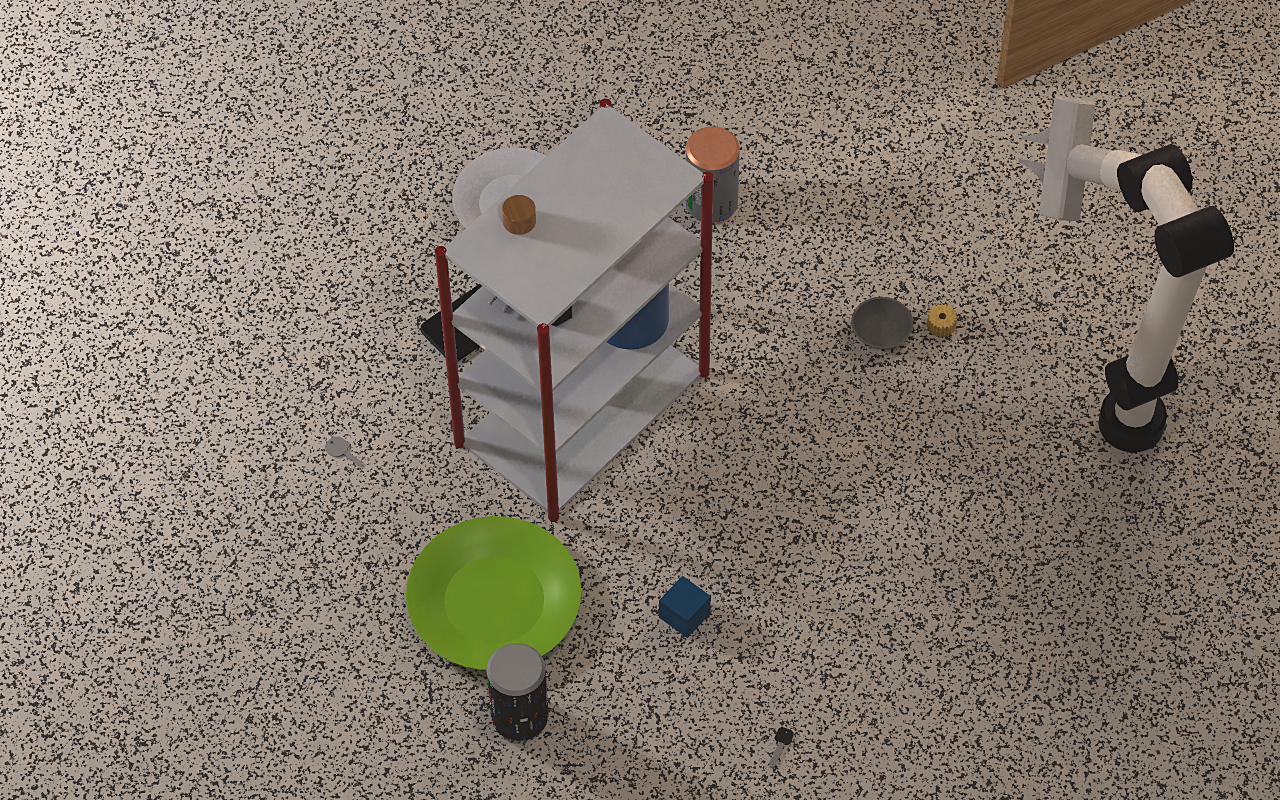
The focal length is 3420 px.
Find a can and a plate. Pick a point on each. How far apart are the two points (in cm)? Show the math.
Can: pixel (517, 691), depth ≈ 381.2 cm
Plate: pixel (492, 589), depth ≈ 401.5 cm
Offset in the image plane ≈ 10.9 cm
Depth offset = 401.5 - 381.2 = 20.3 cm
Distance = √(offset in the image plane² + depth offset²) = √(10.9² + 20.3²) = 23.0 cm
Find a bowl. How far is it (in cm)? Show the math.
Position in the image: (882, 322)
Edges: (851, 323), (912, 323)
Size in pixels = 912 - 851 = 61 px
Actual size ≈ 7.5 cm
Depth = focal length · actual size / size in pixels = 3420 · 7.5 / 61 = 420.5 cm
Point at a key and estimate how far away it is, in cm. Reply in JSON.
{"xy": [781, 741], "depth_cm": 390.9}
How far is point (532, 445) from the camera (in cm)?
411.5
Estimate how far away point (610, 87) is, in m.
4.409
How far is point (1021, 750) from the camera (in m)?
3.904
